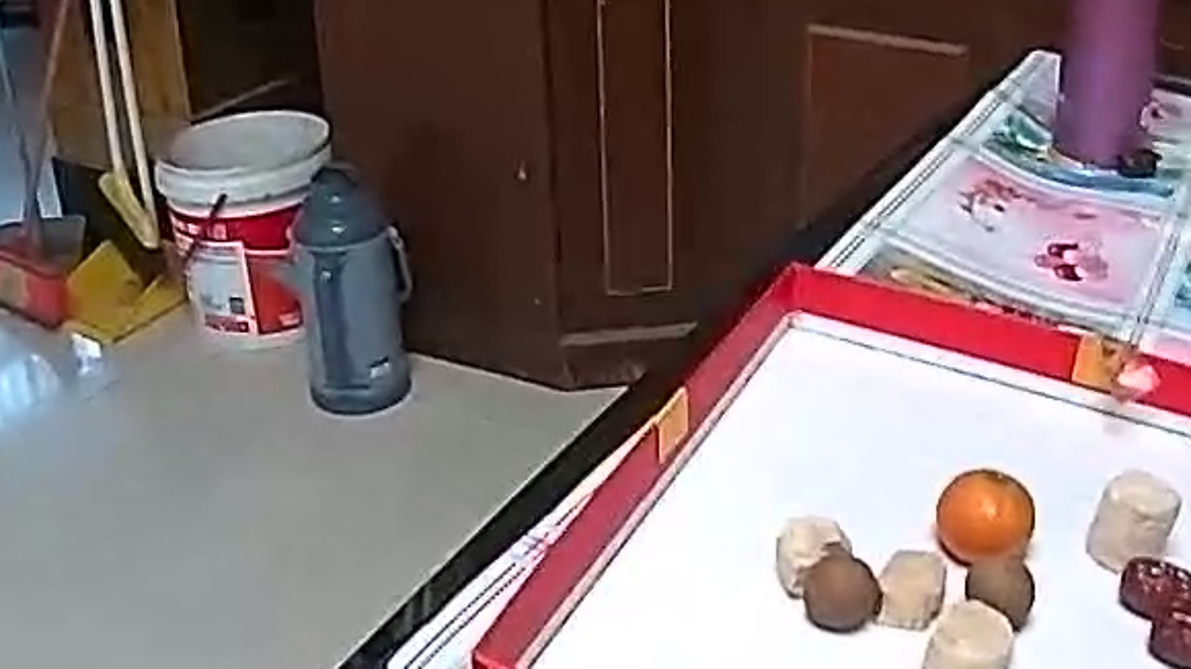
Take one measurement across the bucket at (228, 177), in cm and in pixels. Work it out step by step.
True span ~ 39.6 cm
Opposite edges: (242, 113), (242, 341)
Apparent span = 341 - 113 = 228 px
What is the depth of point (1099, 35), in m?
0.691
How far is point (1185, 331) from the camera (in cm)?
54.5
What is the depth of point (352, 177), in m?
1.835
